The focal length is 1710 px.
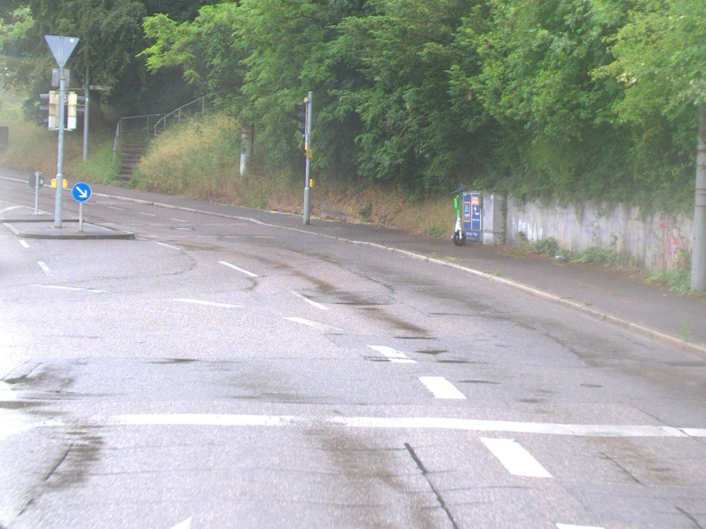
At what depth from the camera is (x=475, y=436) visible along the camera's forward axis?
11411mm

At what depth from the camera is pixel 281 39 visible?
4528 centimetres

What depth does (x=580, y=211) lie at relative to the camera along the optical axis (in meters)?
32.7

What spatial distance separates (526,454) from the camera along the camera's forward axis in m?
10.9

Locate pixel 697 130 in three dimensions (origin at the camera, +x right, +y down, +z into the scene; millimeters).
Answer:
(5147, -1992, 25513)

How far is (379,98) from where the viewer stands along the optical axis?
4113 centimetres

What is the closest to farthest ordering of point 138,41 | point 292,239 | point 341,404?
point 341,404
point 292,239
point 138,41

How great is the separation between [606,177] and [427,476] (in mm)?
21564

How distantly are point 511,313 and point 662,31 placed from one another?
298 inches

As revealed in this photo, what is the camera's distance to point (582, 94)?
94.4ft

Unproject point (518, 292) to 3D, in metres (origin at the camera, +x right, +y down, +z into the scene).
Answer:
(2.48, 0.42, 25.61)

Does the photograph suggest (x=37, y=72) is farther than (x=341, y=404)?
Yes

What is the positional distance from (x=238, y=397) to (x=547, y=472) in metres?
3.87

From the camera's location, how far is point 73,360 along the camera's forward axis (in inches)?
624

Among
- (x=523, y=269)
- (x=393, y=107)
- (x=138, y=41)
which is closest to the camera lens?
(x=523, y=269)

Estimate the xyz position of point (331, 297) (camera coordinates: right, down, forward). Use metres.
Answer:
(-0.29, 0.46, 23.94)

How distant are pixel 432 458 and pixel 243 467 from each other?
1.28 m

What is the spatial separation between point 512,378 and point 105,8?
46528 mm

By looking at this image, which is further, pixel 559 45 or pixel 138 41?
pixel 138 41

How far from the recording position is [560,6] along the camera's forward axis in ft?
95.8

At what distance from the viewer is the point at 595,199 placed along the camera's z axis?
31571 millimetres

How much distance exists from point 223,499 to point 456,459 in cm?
213

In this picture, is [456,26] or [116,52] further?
[116,52]
